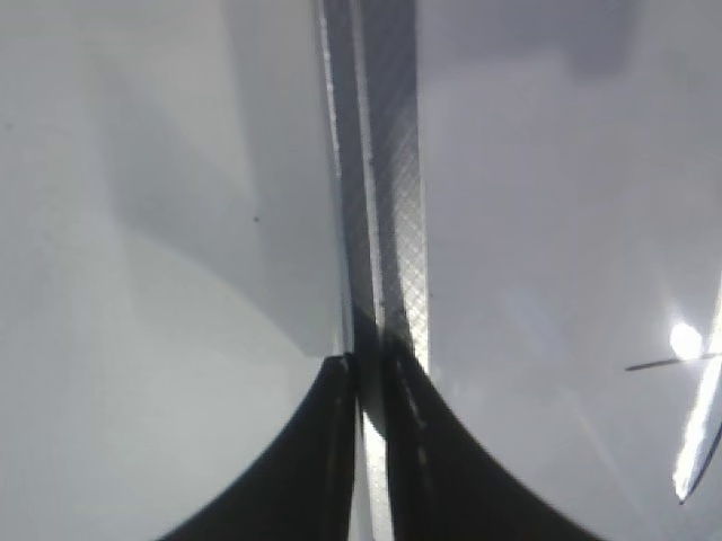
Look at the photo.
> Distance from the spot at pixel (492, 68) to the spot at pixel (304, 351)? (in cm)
Just about 8.3 cm.
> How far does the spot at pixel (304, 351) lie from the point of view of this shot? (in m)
Close to 0.147 m.
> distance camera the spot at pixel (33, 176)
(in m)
The camera is 0.117 m from the spot at pixel (33, 176).
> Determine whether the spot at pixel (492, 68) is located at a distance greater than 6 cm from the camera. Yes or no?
Yes
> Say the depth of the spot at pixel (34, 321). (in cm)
About 13.1 cm.
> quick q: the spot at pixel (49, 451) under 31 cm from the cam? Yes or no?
Yes
